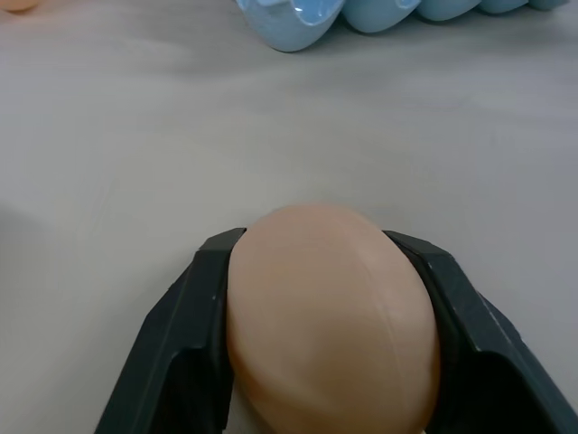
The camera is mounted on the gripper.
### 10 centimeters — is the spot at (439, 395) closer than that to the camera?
yep

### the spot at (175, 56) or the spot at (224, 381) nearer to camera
the spot at (224, 381)

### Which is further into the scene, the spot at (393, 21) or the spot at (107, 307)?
the spot at (393, 21)

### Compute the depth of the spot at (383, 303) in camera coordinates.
roughly 6.1 centimeters

